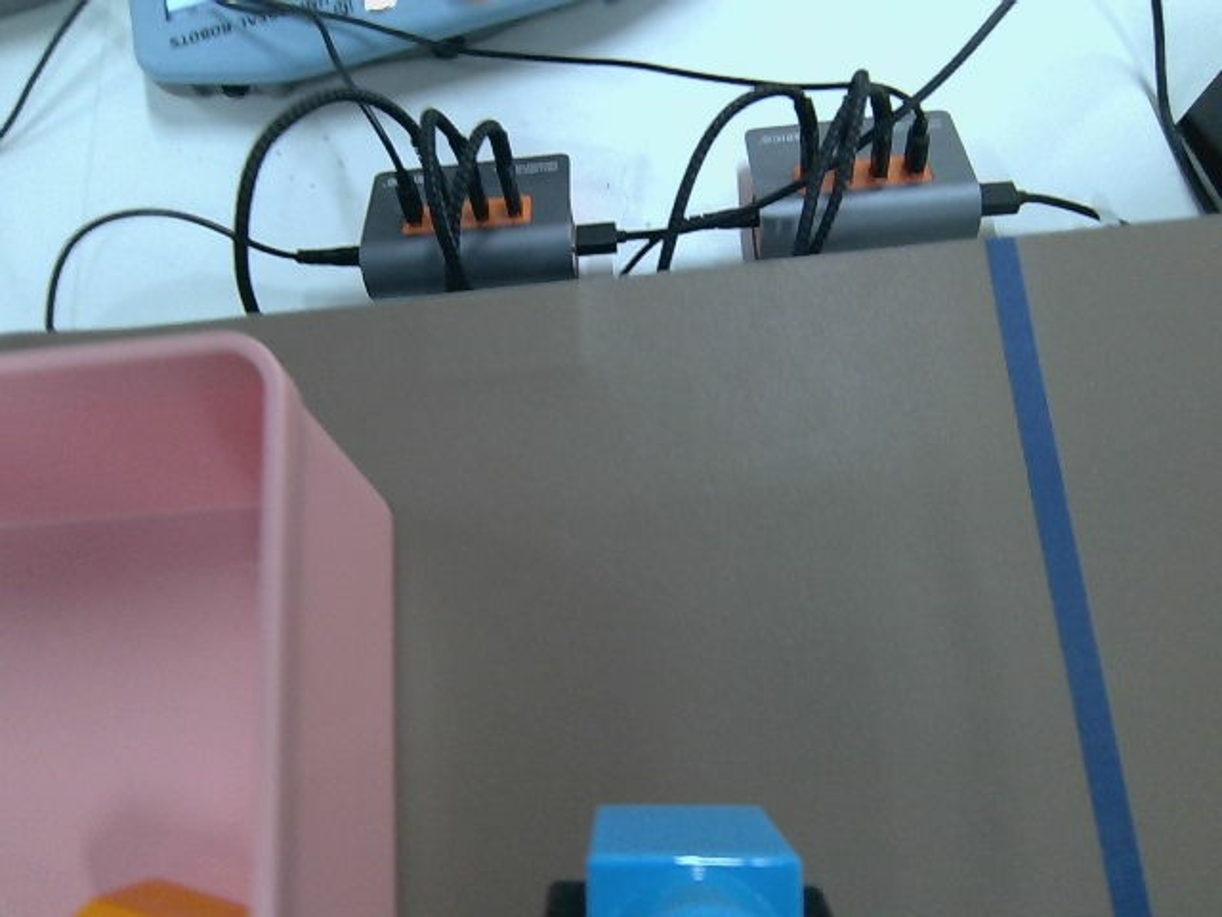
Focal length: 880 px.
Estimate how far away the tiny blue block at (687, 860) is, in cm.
13.6
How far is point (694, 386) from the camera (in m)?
0.284
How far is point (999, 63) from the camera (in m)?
0.433
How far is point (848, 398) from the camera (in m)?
0.280
